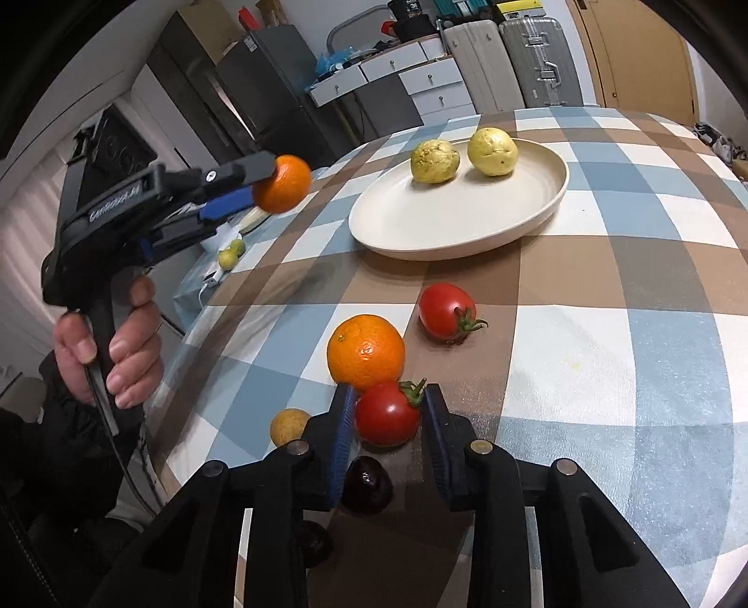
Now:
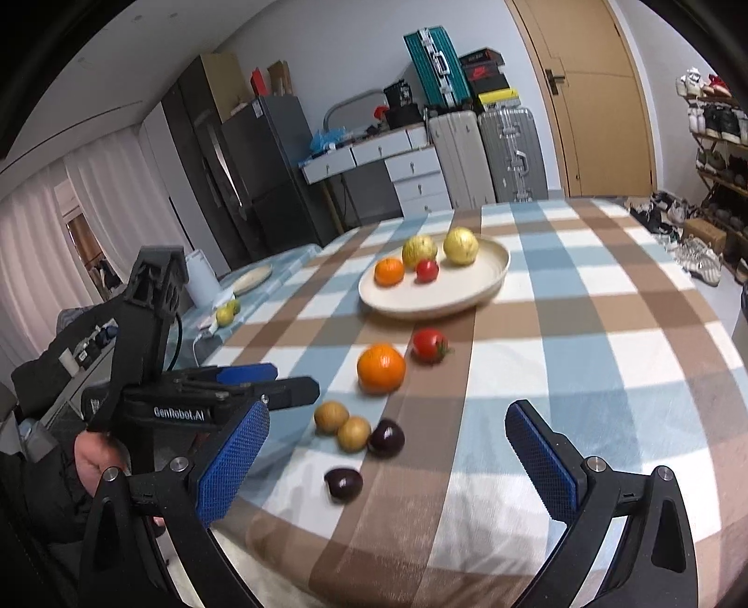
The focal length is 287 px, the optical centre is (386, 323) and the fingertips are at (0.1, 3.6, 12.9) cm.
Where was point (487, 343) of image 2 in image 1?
[540, 310]
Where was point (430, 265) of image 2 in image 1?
[449, 178]
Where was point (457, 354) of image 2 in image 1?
[491, 330]
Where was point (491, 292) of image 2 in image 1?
[544, 219]
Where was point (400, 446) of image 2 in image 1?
[386, 502]
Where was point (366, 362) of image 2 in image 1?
[336, 350]
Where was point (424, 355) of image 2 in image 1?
[436, 332]
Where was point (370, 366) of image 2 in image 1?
[341, 357]
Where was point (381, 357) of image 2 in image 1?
[359, 342]
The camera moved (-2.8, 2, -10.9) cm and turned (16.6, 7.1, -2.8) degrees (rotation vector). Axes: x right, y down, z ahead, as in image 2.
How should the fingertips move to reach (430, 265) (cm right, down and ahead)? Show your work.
In image 1: (449, 178)
Lens distortion: too large to triangulate
Depth by eye ~ 36.6 cm
Right of the camera = (x - centre x) * depth / focal length = (430 - 386) * 36.6 / 287 = 5.6 cm
Down from the camera = (y - centre y) * depth / focal length = (265 - 323) * 36.6 / 287 = -7.4 cm
Offset = (right, down, depth) - fingertips = (5.6, -7.4, 36.6) - (0.1, 3.6, 12.9) = (5.5, -11.0, 23.7) cm
Between the fingers? no
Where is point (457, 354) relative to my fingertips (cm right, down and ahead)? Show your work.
In image 1: (491, 330)
Lens distortion: small
With the camera's turn undone = (491, 330) rotated by (-16.6, -7.1, 2.8) degrees = (454, 419)
Parallax in y = 419 - 354 = 65 px
Pixels from centre = 419 - 323 = 96 px
Depth = (focal length * move down - pixels from centre * move ahead) / parallax = (287 * 2 - 96 * (-10.9)) / 65 = (574 - (-1046.4)) / 65 = 1620.4 / 65 = 24.9 cm
Right of the camera ~ 6.4 cm
Down from the camera ~ 2.8 cm
Offset = (right, down, depth) - fingertips = (6.4, 2.8, 24.9) - (0.1, 3.6, 12.9) = (6.3, -0.8, 12.0) cm
Between the fingers? no
